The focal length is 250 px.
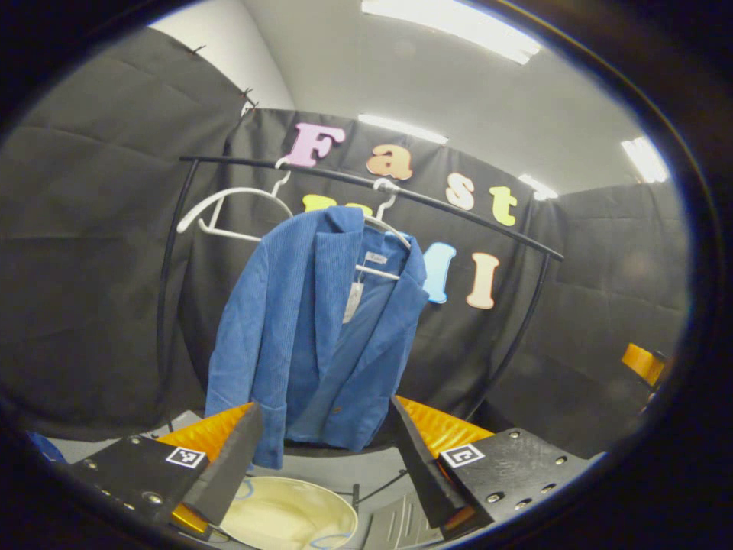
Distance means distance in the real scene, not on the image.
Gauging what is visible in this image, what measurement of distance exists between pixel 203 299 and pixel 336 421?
2.672ft

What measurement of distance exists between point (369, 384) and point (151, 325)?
1002 mm

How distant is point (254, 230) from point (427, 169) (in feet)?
3.09

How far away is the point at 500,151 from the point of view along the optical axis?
215.6 centimetres

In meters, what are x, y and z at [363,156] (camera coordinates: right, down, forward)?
(0.013, -0.690, 1.118)

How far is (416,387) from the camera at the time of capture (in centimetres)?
110.5

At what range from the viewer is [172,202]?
0.79 metres

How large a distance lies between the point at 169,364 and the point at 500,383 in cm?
166.2

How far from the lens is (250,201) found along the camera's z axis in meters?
0.94

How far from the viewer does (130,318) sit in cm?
63.4

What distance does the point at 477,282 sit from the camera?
1147mm

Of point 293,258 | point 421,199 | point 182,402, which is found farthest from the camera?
point 182,402

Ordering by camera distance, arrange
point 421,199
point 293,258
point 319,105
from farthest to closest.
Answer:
point 319,105 > point 421,199 > point 293,258

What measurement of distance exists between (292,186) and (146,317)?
3.198 feet

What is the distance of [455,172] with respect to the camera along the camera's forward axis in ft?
3.88

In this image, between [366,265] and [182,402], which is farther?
[182,402]

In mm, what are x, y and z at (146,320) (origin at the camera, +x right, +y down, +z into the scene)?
(-953, 232, 730)

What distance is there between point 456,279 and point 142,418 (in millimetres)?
1815

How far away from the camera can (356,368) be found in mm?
477

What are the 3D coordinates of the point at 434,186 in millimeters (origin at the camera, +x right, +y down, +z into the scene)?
(371, -511, 1156)

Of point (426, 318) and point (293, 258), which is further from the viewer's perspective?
point (426, 318)

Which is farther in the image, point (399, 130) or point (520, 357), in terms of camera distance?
point (399, 130)

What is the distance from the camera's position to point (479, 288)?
114.8cm
